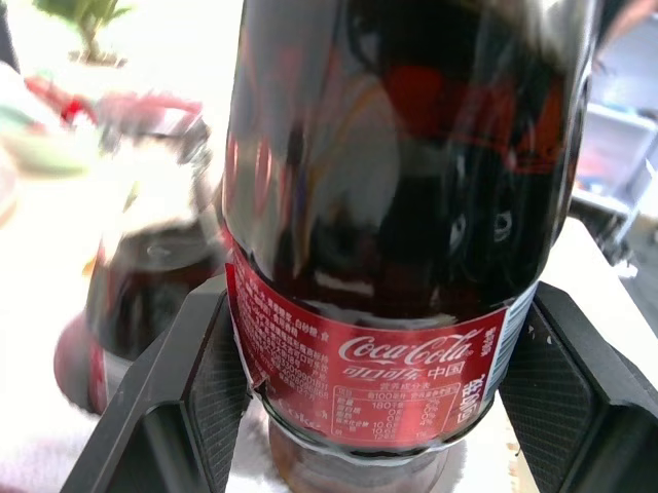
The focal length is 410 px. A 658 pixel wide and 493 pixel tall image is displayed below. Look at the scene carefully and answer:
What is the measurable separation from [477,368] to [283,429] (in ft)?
0.125

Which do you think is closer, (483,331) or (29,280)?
(483,331)

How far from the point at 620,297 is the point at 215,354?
49.3 cm

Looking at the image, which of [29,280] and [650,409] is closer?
[650,409]

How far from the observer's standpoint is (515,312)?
0.062 m

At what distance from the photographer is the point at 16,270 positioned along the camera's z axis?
28.6 cm

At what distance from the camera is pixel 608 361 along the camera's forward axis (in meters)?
0.062

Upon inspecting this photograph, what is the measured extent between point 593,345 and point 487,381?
0.058 feet

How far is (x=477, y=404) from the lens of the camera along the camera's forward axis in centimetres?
7.0

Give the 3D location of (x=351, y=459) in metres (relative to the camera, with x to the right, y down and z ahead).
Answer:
(0.004, 0.036, 0.069)

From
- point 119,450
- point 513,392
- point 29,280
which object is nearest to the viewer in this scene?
point 119,450

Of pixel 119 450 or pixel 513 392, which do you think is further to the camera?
pixel 513 392

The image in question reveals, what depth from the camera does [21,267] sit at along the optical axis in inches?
11.37

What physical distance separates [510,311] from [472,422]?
25mm

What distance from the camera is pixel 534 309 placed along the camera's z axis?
0.233 ft

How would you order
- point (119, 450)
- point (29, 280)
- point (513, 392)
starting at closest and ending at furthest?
point (119, 450) < point (513, 392) < point (29, 280)

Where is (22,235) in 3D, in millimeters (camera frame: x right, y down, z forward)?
(-239, -10, 315)

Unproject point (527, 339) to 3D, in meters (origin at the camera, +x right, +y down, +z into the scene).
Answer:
(0.036, 0.016, 0.072)

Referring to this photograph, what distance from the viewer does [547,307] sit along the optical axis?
0.071m

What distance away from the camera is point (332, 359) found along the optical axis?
0.189ft

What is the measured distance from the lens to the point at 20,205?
343 mm
